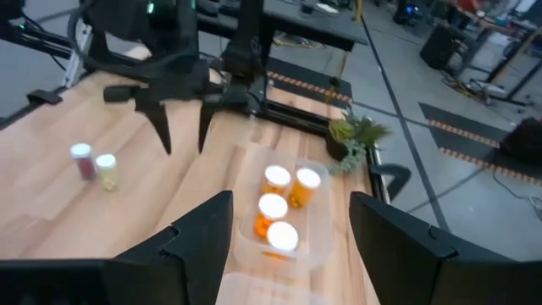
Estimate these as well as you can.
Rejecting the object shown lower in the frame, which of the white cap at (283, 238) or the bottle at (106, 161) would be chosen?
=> the bottle
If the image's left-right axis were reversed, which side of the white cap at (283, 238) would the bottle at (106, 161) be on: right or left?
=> right
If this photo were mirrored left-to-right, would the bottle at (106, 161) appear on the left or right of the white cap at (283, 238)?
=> right
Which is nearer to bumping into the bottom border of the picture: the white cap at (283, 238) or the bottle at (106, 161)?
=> the white cap
